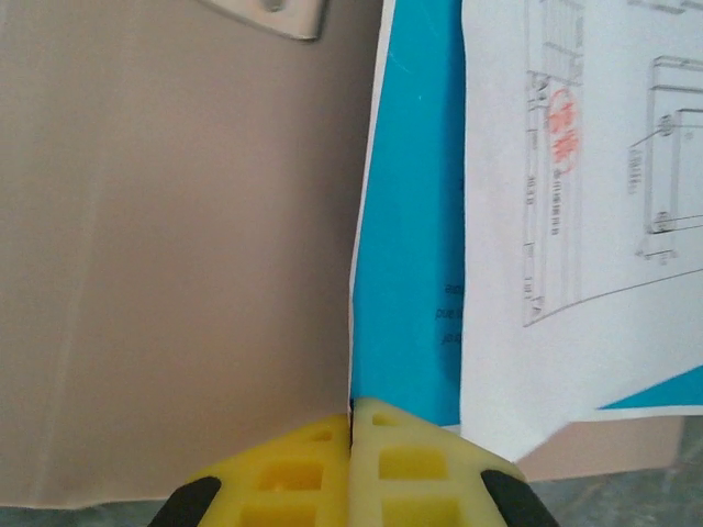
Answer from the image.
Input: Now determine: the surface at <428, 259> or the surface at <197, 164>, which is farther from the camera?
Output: the surface at <428, 259>
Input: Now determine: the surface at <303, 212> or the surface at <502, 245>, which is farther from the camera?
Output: the surface at <502, 245>
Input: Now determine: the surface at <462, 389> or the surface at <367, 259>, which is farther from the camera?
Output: the surface at <462, 389>
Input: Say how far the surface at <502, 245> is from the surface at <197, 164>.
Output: approx. 9.2 centimetres
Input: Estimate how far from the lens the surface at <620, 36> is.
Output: approx. 14.5 centimetres
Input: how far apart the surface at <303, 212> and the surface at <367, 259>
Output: approx. 2.0 centimetres
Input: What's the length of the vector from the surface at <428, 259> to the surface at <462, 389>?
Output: approx. 4.3 centimetres
